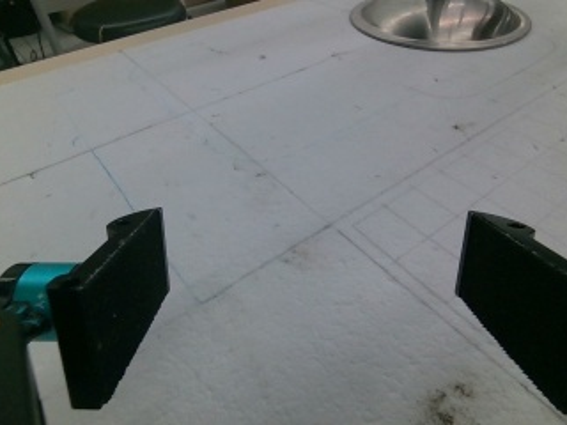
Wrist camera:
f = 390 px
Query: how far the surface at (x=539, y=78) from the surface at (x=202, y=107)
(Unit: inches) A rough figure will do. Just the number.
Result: 9
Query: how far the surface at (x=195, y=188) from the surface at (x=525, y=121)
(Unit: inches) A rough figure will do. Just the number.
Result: 8
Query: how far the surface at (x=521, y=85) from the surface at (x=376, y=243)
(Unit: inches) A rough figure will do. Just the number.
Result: 7
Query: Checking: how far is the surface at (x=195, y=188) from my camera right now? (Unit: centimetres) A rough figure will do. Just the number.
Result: 19
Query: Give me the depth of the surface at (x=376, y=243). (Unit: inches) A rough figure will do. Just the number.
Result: 6
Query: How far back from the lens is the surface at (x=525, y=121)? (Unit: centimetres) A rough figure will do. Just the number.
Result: 22
